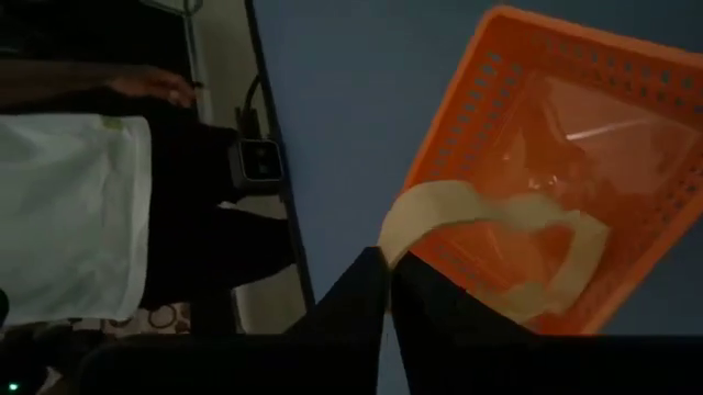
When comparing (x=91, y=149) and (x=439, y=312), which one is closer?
(x=439, y=312)

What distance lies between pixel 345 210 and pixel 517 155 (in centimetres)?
15.8

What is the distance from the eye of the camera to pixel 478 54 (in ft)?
0.585

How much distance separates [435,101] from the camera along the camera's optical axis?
25.5 centimetres

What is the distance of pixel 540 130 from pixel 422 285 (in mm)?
170

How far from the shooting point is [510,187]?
0.726ft

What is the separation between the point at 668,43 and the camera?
0.551ft

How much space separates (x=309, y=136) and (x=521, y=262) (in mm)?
224

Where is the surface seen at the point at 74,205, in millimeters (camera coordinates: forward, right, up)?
(550, -438, -11)

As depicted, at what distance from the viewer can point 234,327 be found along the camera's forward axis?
1990 mm

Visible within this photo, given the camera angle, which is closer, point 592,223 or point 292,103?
point 592,223

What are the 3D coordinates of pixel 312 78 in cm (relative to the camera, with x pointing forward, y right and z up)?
(34.5, -4.1, 11.7)

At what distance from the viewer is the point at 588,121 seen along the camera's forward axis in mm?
191

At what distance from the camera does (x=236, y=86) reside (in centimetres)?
199.8

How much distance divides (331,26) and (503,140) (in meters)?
0.194

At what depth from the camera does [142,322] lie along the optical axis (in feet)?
6.070

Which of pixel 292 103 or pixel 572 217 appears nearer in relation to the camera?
pixel 572 217
